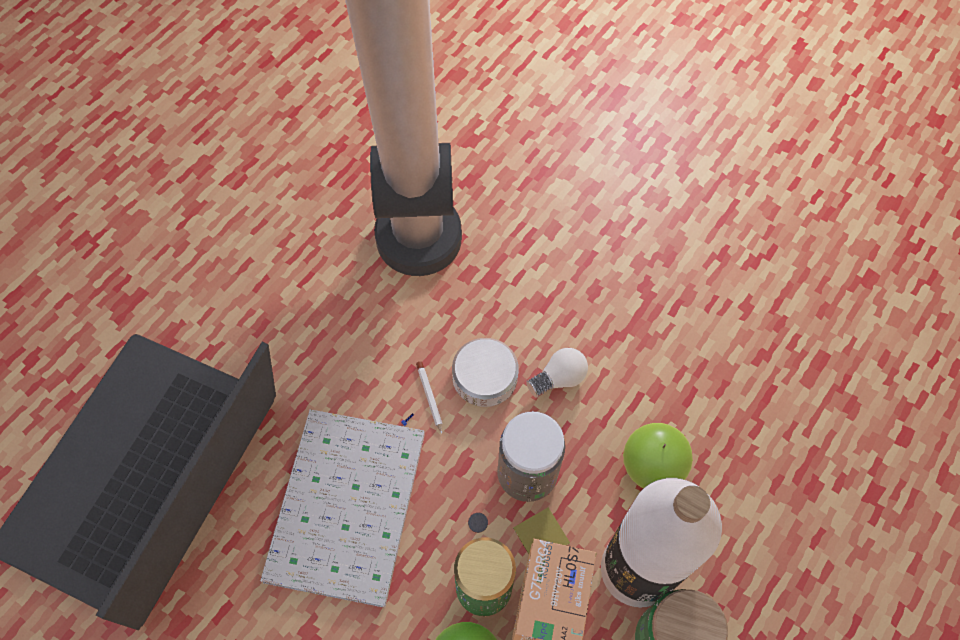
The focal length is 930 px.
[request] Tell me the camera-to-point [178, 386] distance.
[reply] 118.7 cm
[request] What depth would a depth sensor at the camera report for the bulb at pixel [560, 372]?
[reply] 116.6 cm
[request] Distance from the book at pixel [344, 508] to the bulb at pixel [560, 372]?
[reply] 31.3 cm
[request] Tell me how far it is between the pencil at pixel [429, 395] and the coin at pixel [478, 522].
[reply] 17.4 cm
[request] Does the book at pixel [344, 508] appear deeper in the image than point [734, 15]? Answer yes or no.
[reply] No
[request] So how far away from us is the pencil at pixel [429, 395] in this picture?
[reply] 118.8 cm
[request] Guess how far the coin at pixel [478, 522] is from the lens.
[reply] 112.4 cm
